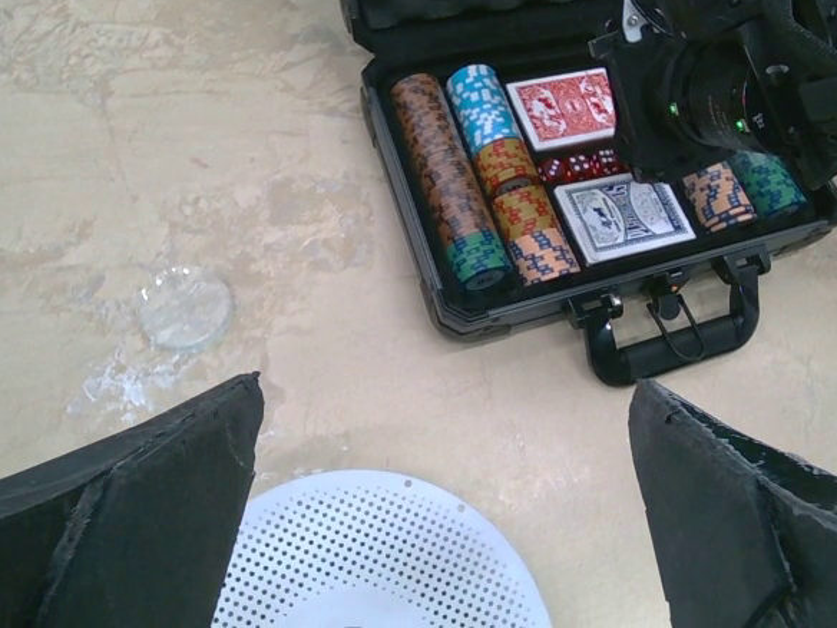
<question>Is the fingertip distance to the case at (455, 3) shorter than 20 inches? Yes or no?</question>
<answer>yes</answer>
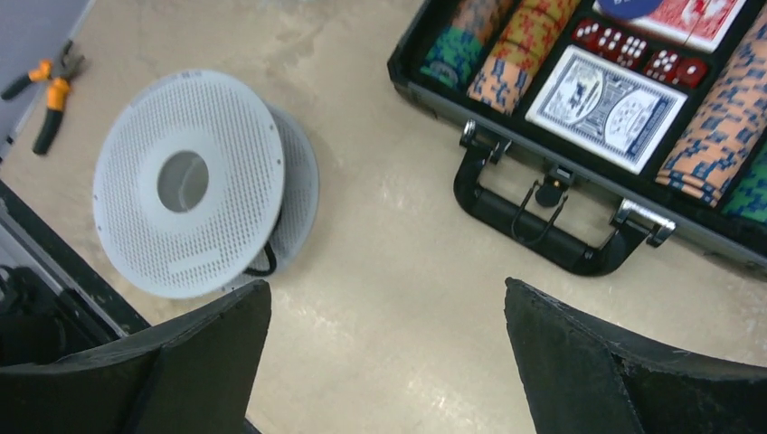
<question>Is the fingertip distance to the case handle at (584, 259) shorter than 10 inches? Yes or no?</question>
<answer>yes</answer>
